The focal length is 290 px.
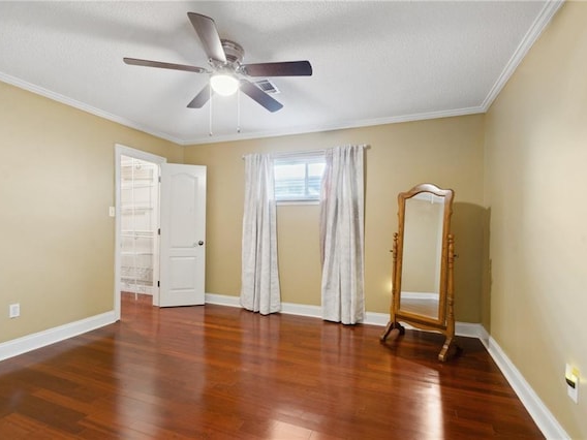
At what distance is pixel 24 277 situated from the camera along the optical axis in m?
2.78

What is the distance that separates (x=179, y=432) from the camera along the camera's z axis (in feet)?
5.69

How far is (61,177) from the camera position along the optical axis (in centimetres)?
308

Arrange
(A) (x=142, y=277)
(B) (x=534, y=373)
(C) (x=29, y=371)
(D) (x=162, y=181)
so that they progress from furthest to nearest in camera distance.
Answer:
(A) (x=142, y=277)
(D) (x=162, y=181)
(C) (x=29, y=371)
(B) (x=534, y=373)

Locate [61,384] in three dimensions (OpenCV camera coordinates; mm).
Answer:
(-1778, 1263, 2231)

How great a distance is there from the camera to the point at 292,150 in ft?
13.4

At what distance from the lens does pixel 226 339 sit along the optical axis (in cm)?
314

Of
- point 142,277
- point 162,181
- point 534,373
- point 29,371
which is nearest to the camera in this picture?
point 534,373

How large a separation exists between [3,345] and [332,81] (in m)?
3.81

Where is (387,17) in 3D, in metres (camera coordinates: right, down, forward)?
(0.58, -1.26, 1.81)

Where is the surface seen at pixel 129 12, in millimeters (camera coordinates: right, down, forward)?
(-1008, -1276, 1791)

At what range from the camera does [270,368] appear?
252cm

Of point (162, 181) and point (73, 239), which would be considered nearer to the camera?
point (73, 239)

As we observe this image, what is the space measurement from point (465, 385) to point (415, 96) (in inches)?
104

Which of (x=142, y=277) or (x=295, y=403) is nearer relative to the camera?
(x=295, y=403)

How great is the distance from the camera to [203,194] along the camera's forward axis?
14.7 ft

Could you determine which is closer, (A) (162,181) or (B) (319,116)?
(B) (319,116)

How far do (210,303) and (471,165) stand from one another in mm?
4013

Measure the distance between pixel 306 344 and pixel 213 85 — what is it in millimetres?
2561

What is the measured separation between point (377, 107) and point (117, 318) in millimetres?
4055

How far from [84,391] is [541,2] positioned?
154 inches

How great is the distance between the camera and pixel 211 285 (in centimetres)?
456

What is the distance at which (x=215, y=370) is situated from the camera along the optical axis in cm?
247
